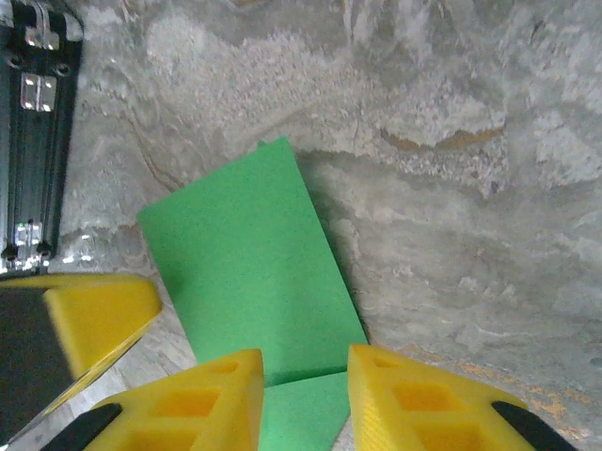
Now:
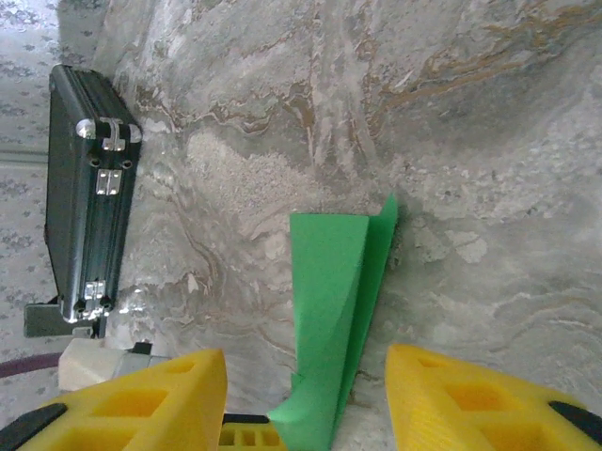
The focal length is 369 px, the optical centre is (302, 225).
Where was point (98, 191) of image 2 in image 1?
[24, 104]
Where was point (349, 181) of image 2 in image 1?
[416, 64]
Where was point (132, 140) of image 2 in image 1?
[69, 37]
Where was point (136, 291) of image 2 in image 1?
[83, 237]
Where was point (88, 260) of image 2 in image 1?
[17, 196]
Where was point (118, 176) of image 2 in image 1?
[51, 85]
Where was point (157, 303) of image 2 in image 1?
[109, 250]
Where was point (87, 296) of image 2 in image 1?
[18, 241]
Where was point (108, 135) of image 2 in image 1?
[33, 24]
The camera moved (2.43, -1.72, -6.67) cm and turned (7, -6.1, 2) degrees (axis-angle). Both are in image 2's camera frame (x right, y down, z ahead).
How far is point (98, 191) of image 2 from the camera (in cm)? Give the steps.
Same point in image 1: (24, 104)
Lens distortion: small
Without the rotation = (24, 104) rotated by (-7, 6.1, -2) degrees = (85, 167)
Parallax in y = 167 − 191 = -24 px
Pixels from centre = 167 − 225 = -58 px
Depth = (focal length × move down − pixels from centre × move ahead) / parallax = (369 × (-1.72) − (-58) × (-6.67)) / (-24) = (-634.68 − 386.86) / (-24) = -1021.54 / (-24) = 42.6 cm
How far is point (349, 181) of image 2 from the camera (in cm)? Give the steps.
Same point in image 1: (416, 64)
Lens distortion: small
Without the rotation = (416, 64) rotated by (-7, 6.1, -2) degrees = (449, 106)
Parallax in x = 449 − 349 = 100 px
Pixels from centre = 449 − 302 = 147 px
Depth = (focal length × move right − pixels from centre × move ahead) / parallax = (369 × 2.43 − 147 × (-6.67)) / 100 = (896.67 − (-980.49)) / 100 = 1877.16 / 100 = 18.8 cm
